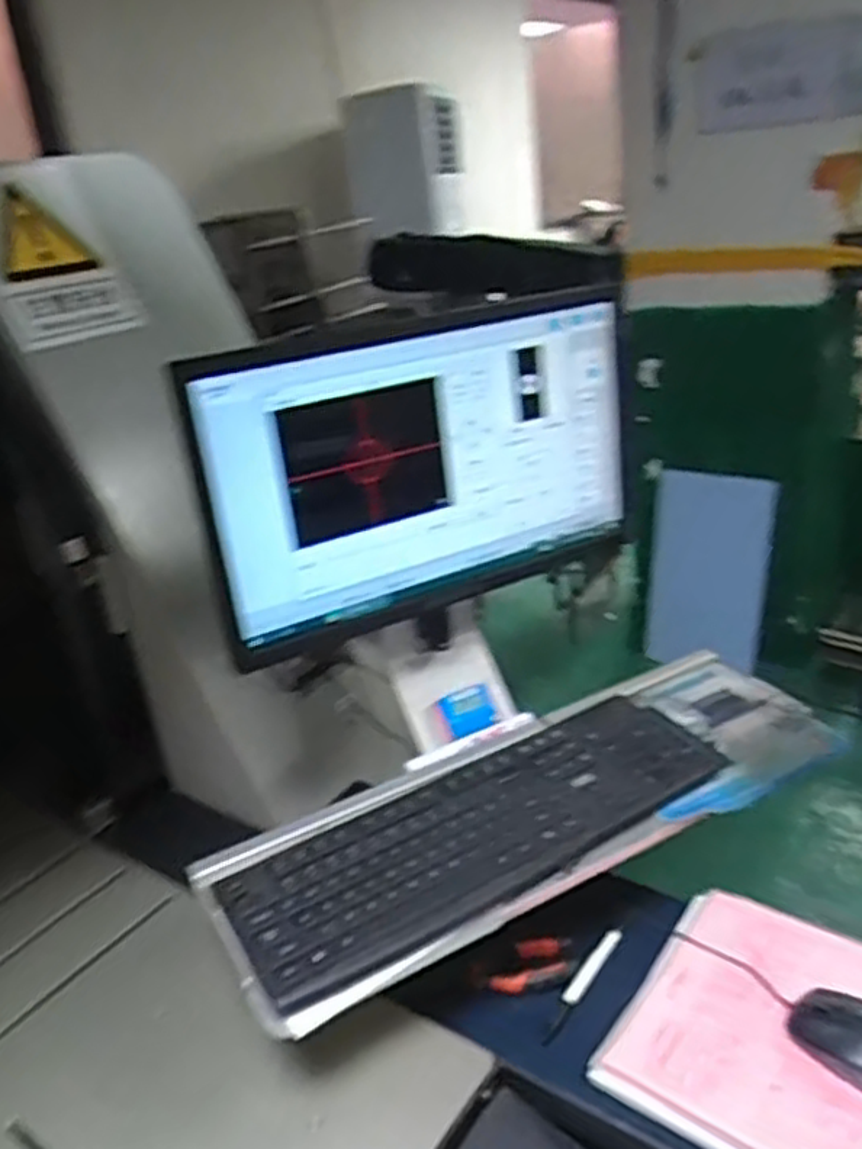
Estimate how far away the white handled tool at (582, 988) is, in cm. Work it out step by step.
Edge pixels: (620, 928), (543, 1043)
True size across the line of sight ≈ 11.7 cm
Apparent size = sqrt((620 - 543)^2 + (1043 - 928)^2) = 138 px
Focal length ≈ 900 px
Distance = focal length * true size / apparent size = 900 * 11.7 / 138 = 76.3 cm
